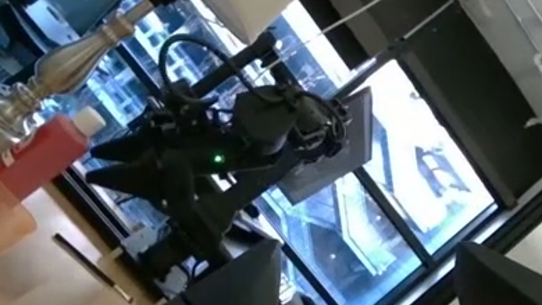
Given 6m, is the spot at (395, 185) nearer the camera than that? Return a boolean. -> True
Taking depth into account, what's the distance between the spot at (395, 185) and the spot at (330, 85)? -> 0.96m
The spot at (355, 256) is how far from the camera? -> 3.48m
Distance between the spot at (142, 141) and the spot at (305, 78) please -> 3.14m
